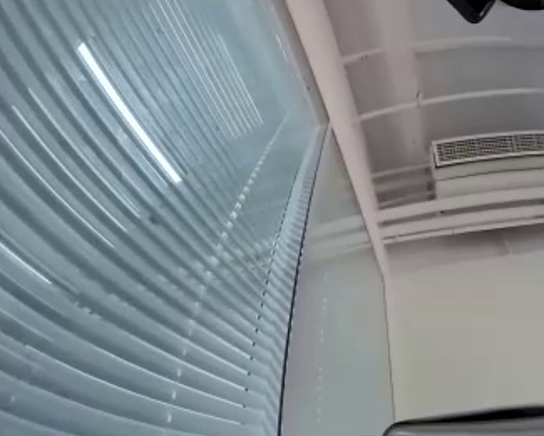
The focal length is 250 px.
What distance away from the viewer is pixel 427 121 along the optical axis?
184.8cm

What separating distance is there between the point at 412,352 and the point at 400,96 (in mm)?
1982

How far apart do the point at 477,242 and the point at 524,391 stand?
53.59 inches

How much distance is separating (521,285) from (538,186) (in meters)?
0.847

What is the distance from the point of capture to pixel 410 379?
125.9 centimetres

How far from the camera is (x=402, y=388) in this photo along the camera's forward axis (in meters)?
1.248

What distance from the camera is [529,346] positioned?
3.119ft

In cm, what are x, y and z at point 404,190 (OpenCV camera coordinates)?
(113.0, -30.1, 209.3)

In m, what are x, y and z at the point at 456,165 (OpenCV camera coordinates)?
(1.289, -0.483, 1.595)

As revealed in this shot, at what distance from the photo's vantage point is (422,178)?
6.640 feet

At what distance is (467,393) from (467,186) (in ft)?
5.065

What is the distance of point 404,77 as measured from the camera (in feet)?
5.787

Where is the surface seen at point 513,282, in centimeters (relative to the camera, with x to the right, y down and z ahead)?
(184.5, 38.1, 133.9)

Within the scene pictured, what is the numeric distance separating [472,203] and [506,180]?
35.6cm

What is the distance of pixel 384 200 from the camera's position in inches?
84.12

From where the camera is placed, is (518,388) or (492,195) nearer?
(518,388)

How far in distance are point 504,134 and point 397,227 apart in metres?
1.112

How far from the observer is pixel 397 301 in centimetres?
174.8

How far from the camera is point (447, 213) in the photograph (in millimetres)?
1673
